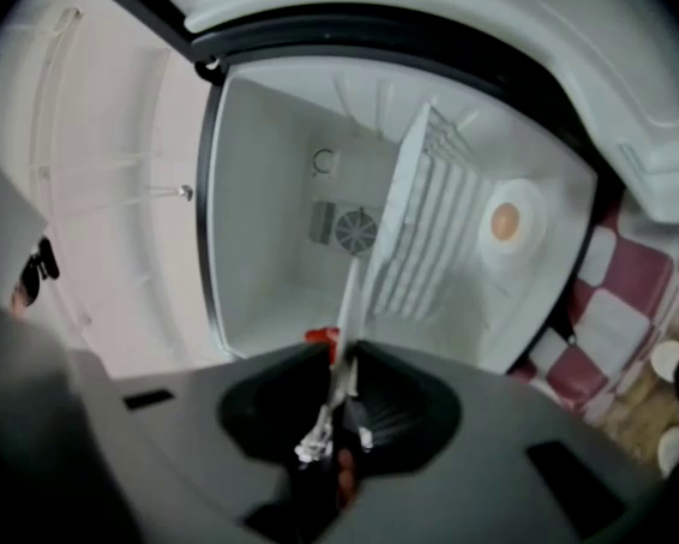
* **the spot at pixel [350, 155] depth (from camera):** 11.6 inches
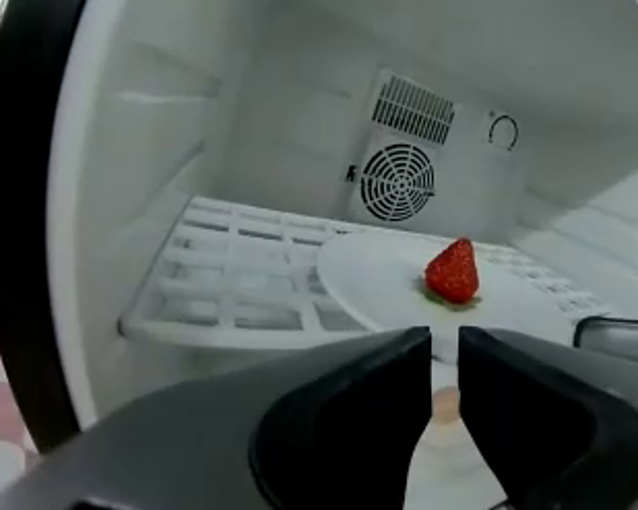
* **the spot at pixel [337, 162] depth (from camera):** 11.0 inches
